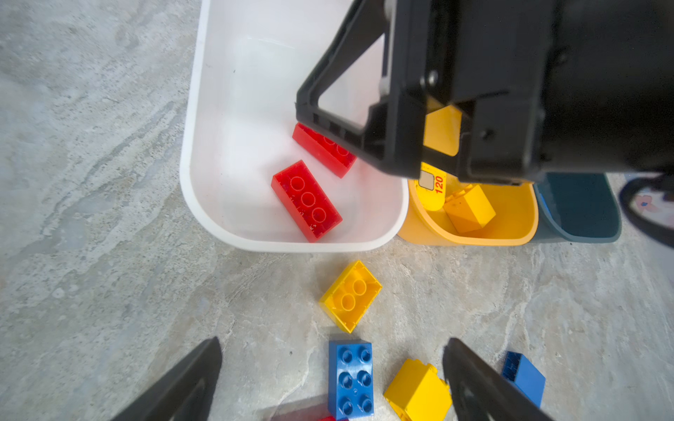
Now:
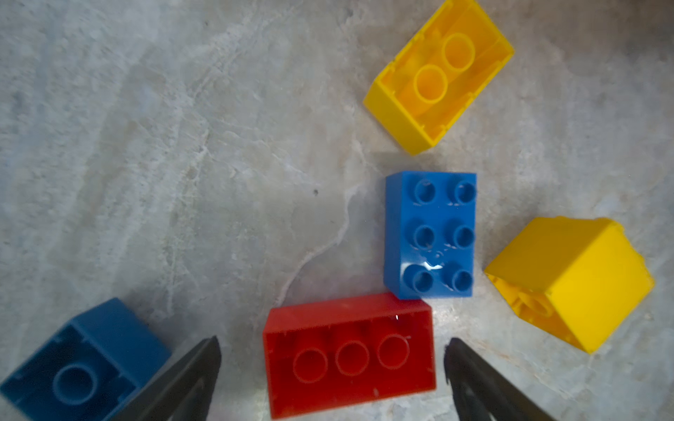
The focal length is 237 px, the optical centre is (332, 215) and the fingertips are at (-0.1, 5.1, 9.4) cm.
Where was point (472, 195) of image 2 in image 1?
[369, 357]
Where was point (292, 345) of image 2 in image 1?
out of view
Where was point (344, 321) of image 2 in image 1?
out of view
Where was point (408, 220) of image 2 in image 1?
[340, 373]
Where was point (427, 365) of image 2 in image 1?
out of view
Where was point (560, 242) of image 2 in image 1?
[413, 377]
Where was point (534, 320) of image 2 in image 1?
out of view
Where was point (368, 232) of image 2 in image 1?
[319, 375]
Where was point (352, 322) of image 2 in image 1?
out of view
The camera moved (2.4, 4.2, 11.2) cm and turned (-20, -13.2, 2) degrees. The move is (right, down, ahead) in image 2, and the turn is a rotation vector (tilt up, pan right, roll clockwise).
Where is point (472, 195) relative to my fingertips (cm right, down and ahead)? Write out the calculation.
Same point in image 1: (369, 357)
Lens distortion: small, but non-square pixels can throw off triangulation
Depth ≈ 9.3 cm
Right of the camera = (x - centre x) · depth / focal length = (472 - 332) · 9.3 / 237 = 5.5 cm
Down from the camera = (y - centre y) · depth / focal length = (195 - 215) · 9.3 / 237 = -0.8 cm
Offset = (right, down, depth) - fingertips = (5.5, -0.8, 9.3) - (-0.1, 5.1, 9.4) = (5.6, -5.9, -0.1) cm
Between the fingers? no
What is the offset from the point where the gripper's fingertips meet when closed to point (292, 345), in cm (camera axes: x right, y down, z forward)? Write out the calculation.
Same point in image 1: out of view, so can't triangulate
Depth ≈ 9.2 cm
Right of the camera ≈ -1.5 cm
Down from the camera ≈ 4.7 cm
Offset = (right, down, depth) - fingertips = (-1.5, 4.7, 9.2) - (-0.1, 5.1, 9.4) = (-1.4, -0.4, -0.2) cm
Between the fingers? yes
